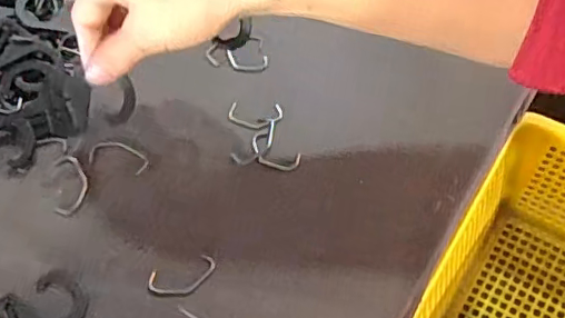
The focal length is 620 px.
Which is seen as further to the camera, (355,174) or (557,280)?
(557,280)

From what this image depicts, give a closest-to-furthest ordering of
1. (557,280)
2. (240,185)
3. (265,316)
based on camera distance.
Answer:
(265,316), (240,185), (557,280)

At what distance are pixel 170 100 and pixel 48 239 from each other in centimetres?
11.4

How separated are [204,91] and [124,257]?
0.392ft

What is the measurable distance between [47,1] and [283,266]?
246 mm

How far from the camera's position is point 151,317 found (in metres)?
0.338

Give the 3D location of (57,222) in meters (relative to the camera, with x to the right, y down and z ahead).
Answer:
(-0.130, 0.037, 0.364)

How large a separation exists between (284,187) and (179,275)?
8.0 centimetres

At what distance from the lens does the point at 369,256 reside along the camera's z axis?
0.356 meters

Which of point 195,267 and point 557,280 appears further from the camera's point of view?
point 557,280

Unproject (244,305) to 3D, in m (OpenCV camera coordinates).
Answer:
(-0.021, 0.080, 0.341)

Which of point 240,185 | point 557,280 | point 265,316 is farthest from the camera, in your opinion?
point 557,280

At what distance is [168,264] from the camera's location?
0.353 m

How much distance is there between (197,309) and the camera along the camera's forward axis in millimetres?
339

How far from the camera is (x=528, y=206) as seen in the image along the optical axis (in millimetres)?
489

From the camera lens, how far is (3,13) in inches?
16.16

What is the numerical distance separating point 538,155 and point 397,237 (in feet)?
0.492

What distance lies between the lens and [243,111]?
1.305ft

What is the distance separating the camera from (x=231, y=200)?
1.220 feet

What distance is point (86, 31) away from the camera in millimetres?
348

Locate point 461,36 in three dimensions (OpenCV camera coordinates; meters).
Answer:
(0.089, -0.061, 0.308)

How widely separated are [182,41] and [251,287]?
13.8cm

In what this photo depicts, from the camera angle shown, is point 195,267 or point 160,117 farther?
point 160,117
